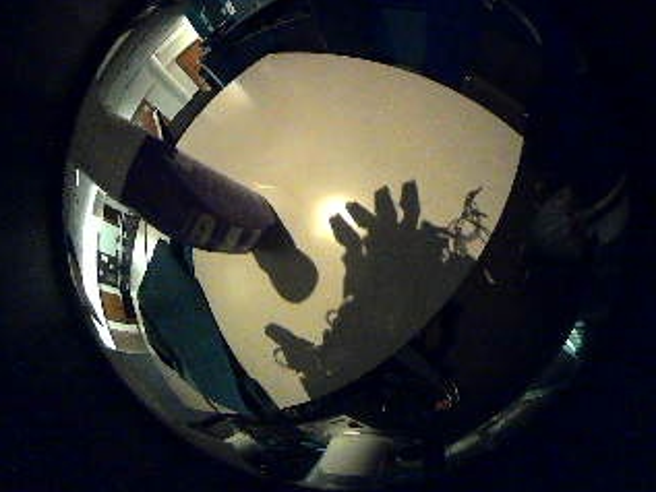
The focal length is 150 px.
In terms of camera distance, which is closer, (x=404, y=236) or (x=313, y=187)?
(x=404, y=236)

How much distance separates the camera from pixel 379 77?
0.15 metres

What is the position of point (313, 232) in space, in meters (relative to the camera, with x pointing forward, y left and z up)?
(0.160, 0.015, 0.013)

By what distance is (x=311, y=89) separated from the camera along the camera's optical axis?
18.6cm

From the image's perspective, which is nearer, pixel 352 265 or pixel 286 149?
pixel 352 265

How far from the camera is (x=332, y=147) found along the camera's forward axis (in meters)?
0.16

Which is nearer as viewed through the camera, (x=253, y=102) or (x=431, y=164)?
(x=431, y=164)

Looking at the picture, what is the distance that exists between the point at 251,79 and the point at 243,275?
56.3 centimetres

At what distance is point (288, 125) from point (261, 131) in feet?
0.18

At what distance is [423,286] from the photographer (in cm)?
12.4

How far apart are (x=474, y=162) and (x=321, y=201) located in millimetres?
184

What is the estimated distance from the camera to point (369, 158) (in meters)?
0.15

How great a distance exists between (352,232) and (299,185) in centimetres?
8.5

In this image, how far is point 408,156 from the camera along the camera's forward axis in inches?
5.23

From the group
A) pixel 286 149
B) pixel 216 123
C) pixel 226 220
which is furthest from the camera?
pixel 216 123

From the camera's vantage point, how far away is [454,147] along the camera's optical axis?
0.378 ft

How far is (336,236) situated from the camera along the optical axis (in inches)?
6.01

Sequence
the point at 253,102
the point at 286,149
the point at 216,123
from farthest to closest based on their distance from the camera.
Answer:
the point at 216,123
the point at 253,102
the point at 286,149

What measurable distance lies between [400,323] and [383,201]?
0.383 ft

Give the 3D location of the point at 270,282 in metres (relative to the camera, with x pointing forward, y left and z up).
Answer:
(0.172, 0.064, -0.042)

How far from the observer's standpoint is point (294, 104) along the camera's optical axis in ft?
0.63

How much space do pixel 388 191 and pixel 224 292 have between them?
24.3cm

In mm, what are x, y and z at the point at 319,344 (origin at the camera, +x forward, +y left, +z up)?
(151, 10, -102)
